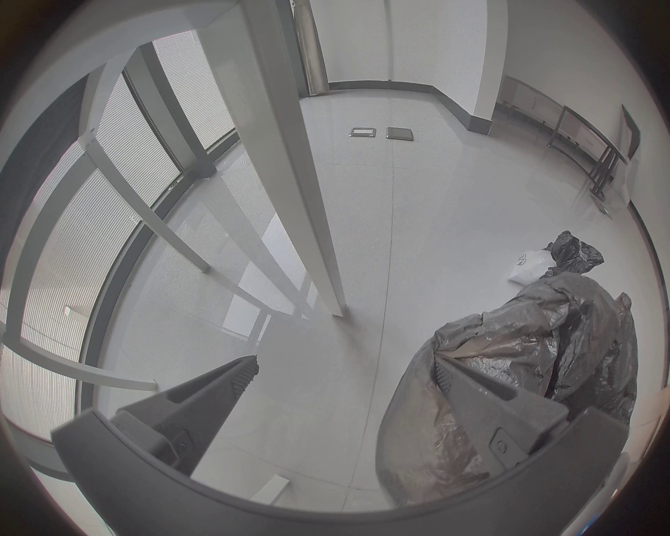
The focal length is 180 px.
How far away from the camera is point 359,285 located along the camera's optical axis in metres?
0.349

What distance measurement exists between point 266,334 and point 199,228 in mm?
448

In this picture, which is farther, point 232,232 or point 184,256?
point 232,232

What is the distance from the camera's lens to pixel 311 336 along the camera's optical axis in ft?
1.022

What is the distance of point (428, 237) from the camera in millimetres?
386

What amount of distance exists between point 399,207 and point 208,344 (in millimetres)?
553

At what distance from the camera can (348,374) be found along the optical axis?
273mm

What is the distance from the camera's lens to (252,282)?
15.00 inches

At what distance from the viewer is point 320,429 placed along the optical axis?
232 mm

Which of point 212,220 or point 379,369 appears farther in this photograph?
point 212,220

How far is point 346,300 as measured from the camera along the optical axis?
13.27 inches

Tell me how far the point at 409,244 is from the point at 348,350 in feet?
0.839

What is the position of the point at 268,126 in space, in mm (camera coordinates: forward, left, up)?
(64, 29, 63)

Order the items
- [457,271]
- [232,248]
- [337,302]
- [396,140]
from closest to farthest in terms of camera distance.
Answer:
[337,302], [457,271], [232,248], [396,140]

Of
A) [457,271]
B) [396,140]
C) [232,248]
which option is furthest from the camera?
[396,140]

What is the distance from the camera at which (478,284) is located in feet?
1.034

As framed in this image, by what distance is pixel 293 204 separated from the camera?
0.106m

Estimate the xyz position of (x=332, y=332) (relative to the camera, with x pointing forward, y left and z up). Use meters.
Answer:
(0.311, 0.004, -0.111)

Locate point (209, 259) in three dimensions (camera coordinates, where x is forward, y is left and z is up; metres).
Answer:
(0.432, 0.342, 0.028)

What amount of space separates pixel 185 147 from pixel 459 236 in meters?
1.044

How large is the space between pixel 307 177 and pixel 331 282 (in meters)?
0.123

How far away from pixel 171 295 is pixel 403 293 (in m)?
0.584

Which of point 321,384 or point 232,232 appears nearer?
point 321,384
